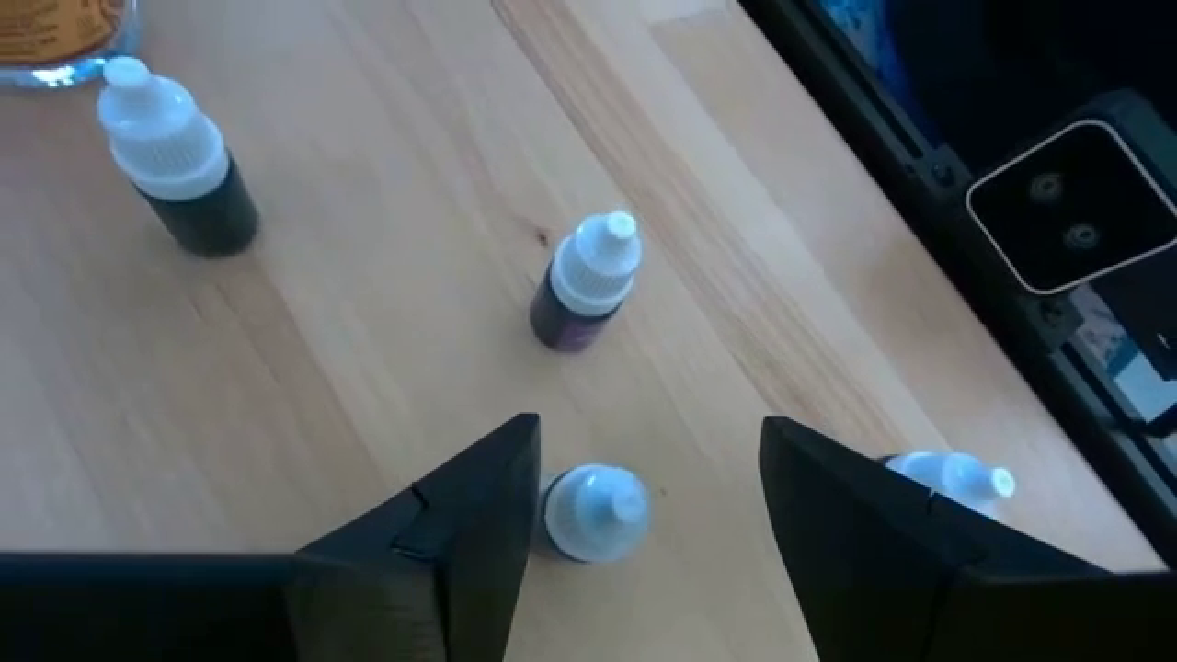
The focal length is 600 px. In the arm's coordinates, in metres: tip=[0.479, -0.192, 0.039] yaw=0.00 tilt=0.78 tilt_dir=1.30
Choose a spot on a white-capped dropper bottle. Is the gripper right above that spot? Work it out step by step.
White-capped dropper bottle: pixel (585, 285)
Where the gripper would land: (593, 476)
Gap right in the image ≈ -0.012 m
Gap up in the image ≈ 0.032 m
Image right, in the arm's axes = (cos(yaw), sin(yaw)) = (cos(0.00), sin(0.00)) = (1.000, 0.000)
Image up, in the arm's axes = (-sin(yaw), cos(yaw)) = (0.000, 1.000)
Move = gap right * image right + gap up * image up = -0.012 * (1.000, 0.000) + 0.032 * (0.000, 1.000) = (-0.012, 0.032) m
Goal = tip + move = (0.479, -0.192) + (-0.012, 0.032) = (0.467, -0.160) m
Length of the move = sqrt((-0.012)^2 + 0.032^2) = 0.034 m
Lined up (within 0.02 m)? 0.034 >= 0.02, so no
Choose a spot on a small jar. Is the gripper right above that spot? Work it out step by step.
Small jar: pixel (63, 35)
Where the gripper would land: (593, 476)
Gap right in the image ≈ -0.127 m
Gap up in the image ≈ 0.087 m
Image right, in the arm's axes = (cos(yaw), sin(yaw)) = (cos(0.00), sin(0.00)) = (1.000, 0.000)
Image up, in the arm's axes = (-sin(yaw), cos(yaw)) = (0.000, 1.000)
Move = gap right * image right + gap up * image up = -0.127 * (1.000, 0.000) + 0.087 * (0.000, 1.000) = (-0.127, 0.087) m
Goal = tip + move = (0.479, -0.192) + (-0.127, 0.087) = (0.352, -0.105) m
Length of the move = sqrt((-0.127)^2 + 0.087^2) = 0.154 m
Lined up (within 0.02 m)? 0.154 >= 0.02, so no
